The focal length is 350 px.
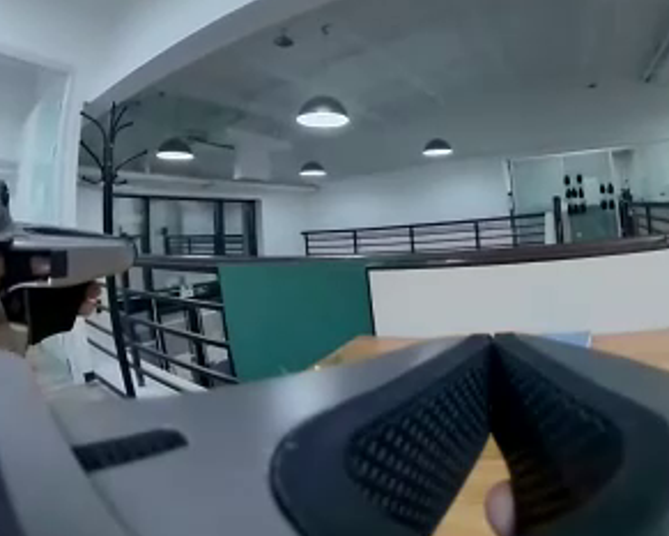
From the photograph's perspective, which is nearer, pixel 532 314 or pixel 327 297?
pixel 532 314

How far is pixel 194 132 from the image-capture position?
5984 mm

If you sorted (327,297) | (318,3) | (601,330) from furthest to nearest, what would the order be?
(318,3)
(327,297)
(601,330)

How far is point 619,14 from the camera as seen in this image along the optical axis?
7.352 feet

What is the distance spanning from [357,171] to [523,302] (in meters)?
5.254

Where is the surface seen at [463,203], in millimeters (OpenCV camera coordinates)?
(1811, -892, 4759)

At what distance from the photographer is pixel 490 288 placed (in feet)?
2.854

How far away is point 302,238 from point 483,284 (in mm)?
5785

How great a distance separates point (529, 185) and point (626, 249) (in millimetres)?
4349

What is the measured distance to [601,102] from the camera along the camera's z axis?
343.9cm

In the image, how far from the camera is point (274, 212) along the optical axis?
640.9 centimetres

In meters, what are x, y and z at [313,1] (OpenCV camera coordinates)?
(-0.193, -1.160, 1.347)

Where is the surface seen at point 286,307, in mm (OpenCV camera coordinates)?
(-167, 134, 1310)

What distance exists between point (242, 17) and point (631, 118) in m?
4.881

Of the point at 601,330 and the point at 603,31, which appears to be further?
the point at 603,31

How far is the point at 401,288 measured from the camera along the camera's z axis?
102.1cm

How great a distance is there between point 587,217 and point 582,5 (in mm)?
2912

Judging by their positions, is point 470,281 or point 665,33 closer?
point 470,281

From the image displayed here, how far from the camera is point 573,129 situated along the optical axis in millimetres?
3758

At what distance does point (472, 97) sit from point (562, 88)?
1409mm

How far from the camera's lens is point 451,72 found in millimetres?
4227

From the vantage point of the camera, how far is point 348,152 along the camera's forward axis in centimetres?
585.9

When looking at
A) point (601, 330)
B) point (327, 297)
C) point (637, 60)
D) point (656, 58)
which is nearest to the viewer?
point (601, 330)
